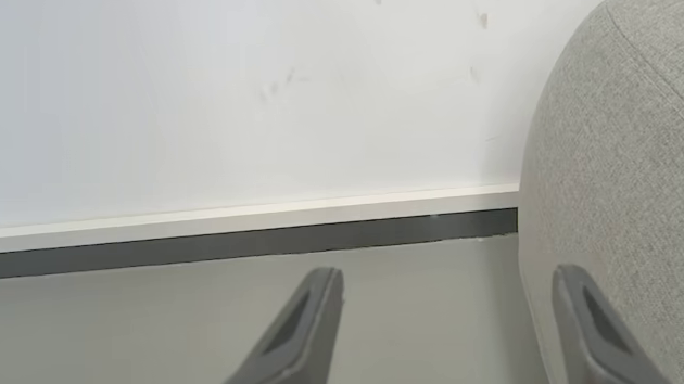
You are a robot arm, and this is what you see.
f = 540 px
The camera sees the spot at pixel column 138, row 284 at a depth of 25 in.
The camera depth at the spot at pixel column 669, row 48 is 9 in.
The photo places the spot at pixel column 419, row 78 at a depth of 19 in.
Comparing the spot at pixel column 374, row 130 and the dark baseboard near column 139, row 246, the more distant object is the dark baseboard near column 139, row 246.
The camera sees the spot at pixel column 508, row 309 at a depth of 20 in.
